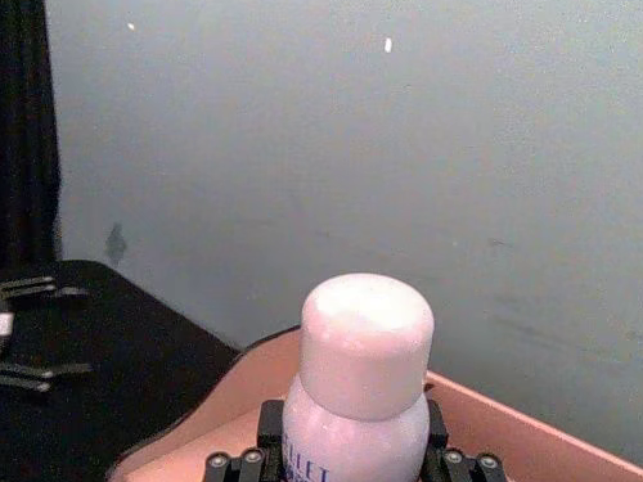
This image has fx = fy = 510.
Prompt: how far away is the spot at pixel (588, 58) from the camera in this shot
Response: Maybe 33.2 centimeters.

Prompt: Straight-line distance, the spot at pixel (41, 305) to the spot at pixel (495, 54)?
Response: My estimate is 39.1 centimeters.

Prompt: What's the depth of the spot at pixel (495, 54) in this frame?
Response: It's roughly 37.2 centimeters from the lens.

Prompt: Give me the range from the camera to the spot at pixel (458, 417).
Response: About 33.9 centimeters.

Prompt: What depth would a depth sensor at the camera report for the spot at pixel (305, 262)?
Response: Looks like 53.3 centimeters.

Prompt: distance from camera to the spot at pixel (41, 305)?
Response: Roughly 38.9 centimeters from the viewpoint.

Prompt: Camera distance of the spot at pixel (504, 354)?
Response: Depth: 39.9 centimeters.

Prompt: The spot at pixel (588, 58) is how far from the spot at pixel (305, 262)?
Response: approx 31.3 centimeters

